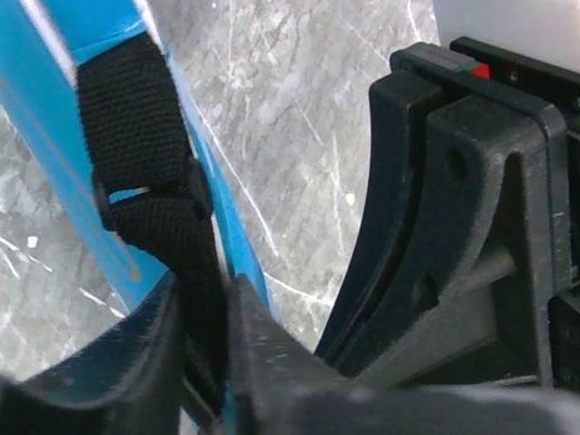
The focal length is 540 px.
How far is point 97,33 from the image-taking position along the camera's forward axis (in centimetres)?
11.8

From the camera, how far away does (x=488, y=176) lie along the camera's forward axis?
0.362 feet

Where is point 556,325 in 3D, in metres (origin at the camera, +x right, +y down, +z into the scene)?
(0.065, 0.027, 0.139)

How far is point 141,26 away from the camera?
0.119 metres

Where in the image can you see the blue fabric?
(10, 3)

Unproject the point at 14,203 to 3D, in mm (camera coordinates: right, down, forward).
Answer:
(-164, -8, 305)

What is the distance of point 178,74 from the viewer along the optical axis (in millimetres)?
359

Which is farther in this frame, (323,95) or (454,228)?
(323,95)

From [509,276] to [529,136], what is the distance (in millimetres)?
40

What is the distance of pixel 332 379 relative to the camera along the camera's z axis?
0.079 meters

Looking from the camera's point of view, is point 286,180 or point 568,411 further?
point 286,180

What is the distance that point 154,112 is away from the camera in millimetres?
123

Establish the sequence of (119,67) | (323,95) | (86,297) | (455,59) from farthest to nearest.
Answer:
(323,95), (86,297), (455,59), (119,67)

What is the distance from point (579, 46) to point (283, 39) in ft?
1.033

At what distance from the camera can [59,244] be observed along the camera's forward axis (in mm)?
320

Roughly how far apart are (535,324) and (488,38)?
2.80 inches

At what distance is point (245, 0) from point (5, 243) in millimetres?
234

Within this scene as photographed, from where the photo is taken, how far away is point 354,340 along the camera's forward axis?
15.3cm
